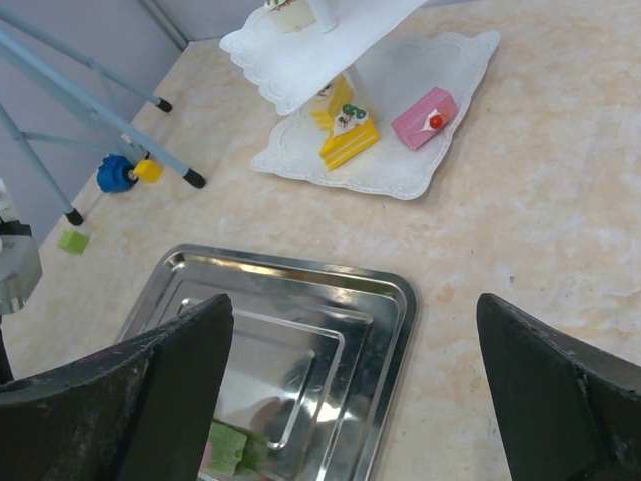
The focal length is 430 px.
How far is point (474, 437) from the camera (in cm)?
31.7
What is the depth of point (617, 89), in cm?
42.4
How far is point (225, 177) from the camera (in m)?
0.59
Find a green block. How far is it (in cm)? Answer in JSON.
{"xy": [74, 241], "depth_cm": 64.1}
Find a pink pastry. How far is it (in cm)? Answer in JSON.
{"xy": [432, 114], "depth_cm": 45.1}
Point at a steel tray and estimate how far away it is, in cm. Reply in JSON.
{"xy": [326, 316], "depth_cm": 41.7}
